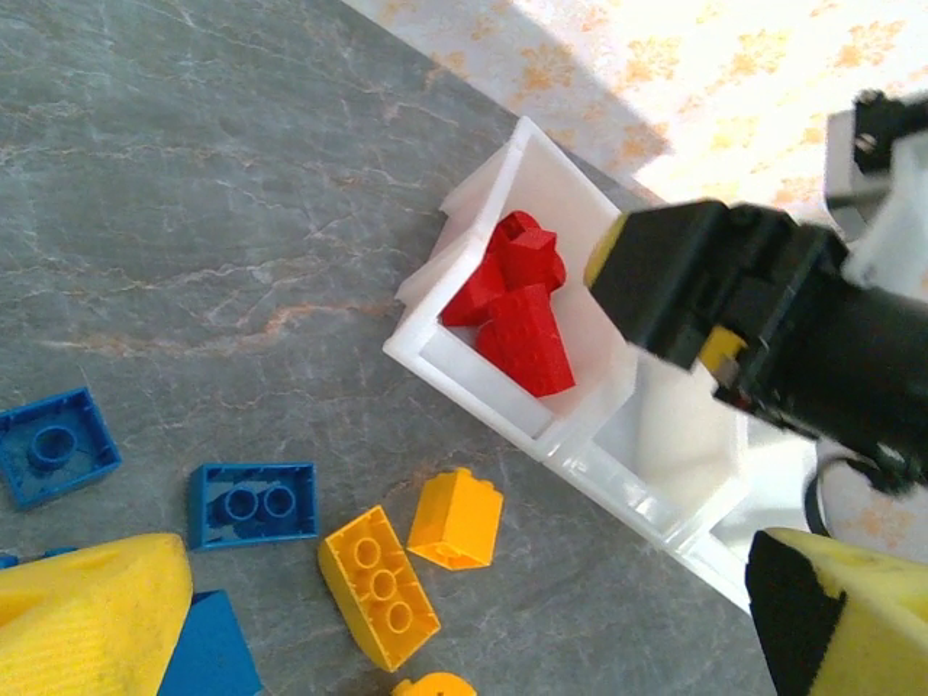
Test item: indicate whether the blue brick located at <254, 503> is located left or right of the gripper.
left

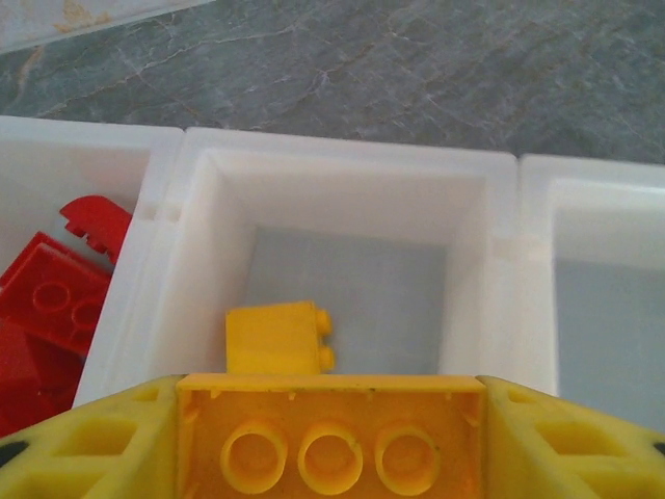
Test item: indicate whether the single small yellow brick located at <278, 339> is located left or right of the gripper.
left

